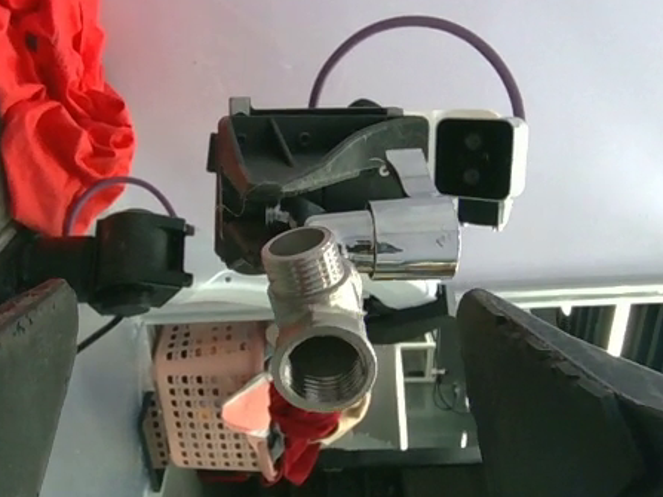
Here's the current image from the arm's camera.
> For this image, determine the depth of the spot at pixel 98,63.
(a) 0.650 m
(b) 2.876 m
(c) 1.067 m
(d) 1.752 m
a
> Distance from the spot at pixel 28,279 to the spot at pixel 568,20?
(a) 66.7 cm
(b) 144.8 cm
a
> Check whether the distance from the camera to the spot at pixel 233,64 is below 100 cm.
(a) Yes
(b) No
a
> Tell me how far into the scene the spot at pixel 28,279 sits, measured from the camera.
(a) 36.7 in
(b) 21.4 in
b
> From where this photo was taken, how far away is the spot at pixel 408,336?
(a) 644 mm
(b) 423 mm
a
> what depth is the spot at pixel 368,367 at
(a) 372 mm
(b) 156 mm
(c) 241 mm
b
